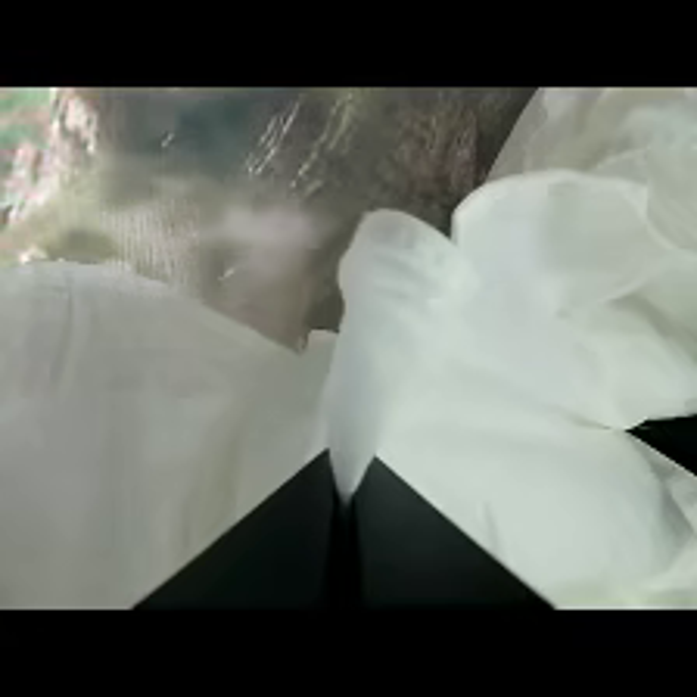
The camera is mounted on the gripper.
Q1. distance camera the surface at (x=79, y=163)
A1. Approx. 22.2 centimetres.

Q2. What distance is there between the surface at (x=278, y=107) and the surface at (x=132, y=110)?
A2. Approx. 5.1 centimetres.

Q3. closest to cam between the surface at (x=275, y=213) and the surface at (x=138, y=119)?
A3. The surface at (x=138, y=119).

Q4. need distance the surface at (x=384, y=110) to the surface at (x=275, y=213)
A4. Approx. 5.9 centimetres.

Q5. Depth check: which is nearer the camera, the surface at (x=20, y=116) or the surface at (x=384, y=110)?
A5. The surface at (x=20, y=116).

